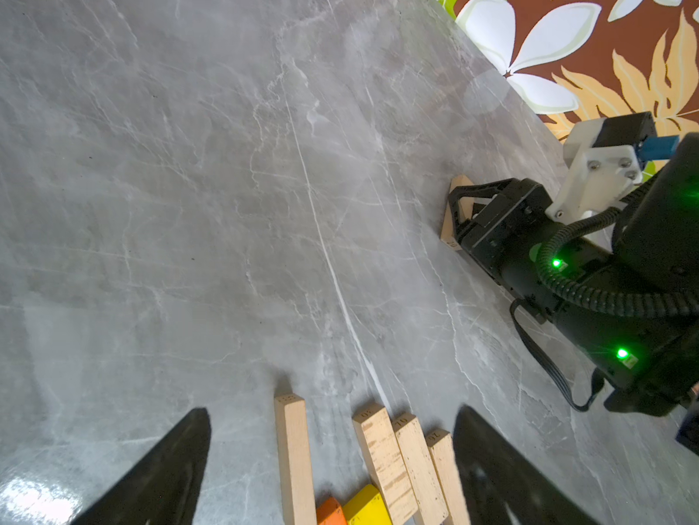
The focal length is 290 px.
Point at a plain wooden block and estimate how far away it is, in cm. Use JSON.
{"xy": [371, 421], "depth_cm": 22.2}
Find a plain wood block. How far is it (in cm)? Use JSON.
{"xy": [423, 467], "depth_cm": 23.4}
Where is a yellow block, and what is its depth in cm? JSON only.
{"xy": [362, 502], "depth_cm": 21.2}
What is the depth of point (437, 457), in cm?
24.1
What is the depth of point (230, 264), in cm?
21.2
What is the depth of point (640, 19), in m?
0.363
